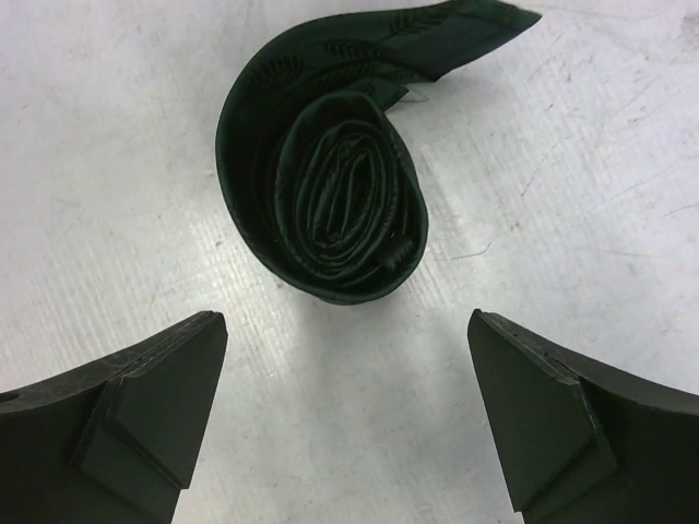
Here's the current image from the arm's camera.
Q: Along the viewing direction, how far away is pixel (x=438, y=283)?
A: About 215 mm.
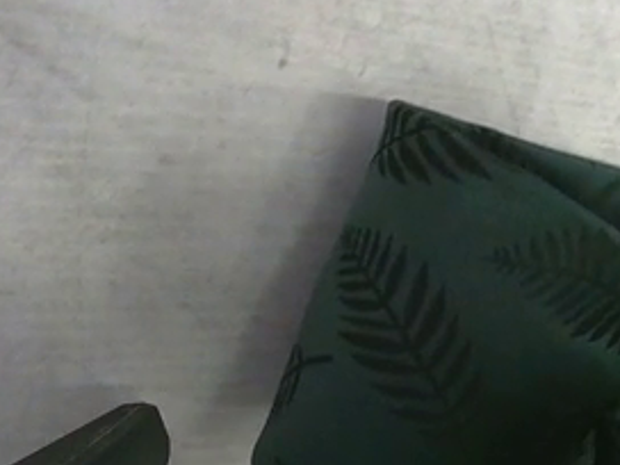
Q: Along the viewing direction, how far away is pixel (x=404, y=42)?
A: About 159 mm.
